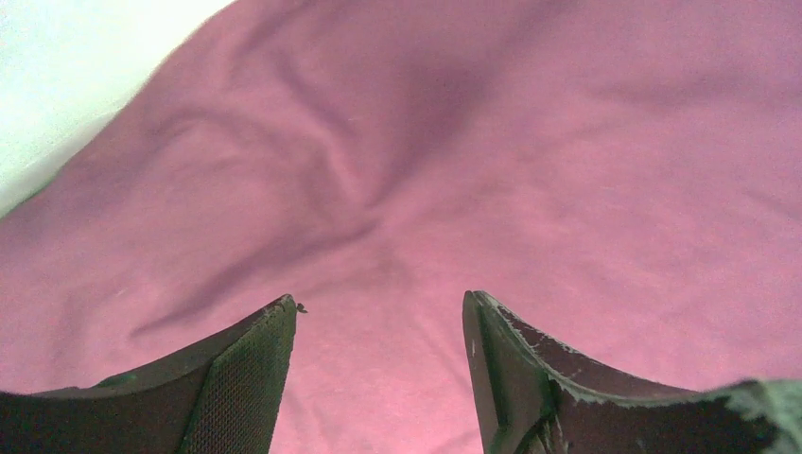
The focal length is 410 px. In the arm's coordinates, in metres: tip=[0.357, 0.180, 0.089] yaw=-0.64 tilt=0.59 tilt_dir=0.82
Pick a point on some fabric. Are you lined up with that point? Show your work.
Fabric: pixel (372, 156)
Going straight down, the gripper lands at: (380, 238)
Offset right in the picture ≈ -0.003 m
Offset up in the picture ≈ 0.045 m
Picture right, in the arm's axes = (cos(yaw), sin(yaw)) = (cos(-0.64), sin(-0.64)) = (0.802, -0.597)
Picture up, in the arm's axes = (-sin(yaw), cos(yaw)) = (0.597, 0.802)
Move = offset right * picture right + offset up * picture up = -0.003 * (0.802, -0.597) + 0.045 * (0.597, 0.802) = (0.024, 0.038) m
Target = tip + move = (0.357, 0.180) + (0.024, 0.038) = (0.381, 0.218) m
Distance to move = sqrt(0.024^2 + 0.038^2) = 0.045 m
Lined up (within 0.02 m)? 0.045 >= 0.02, so no
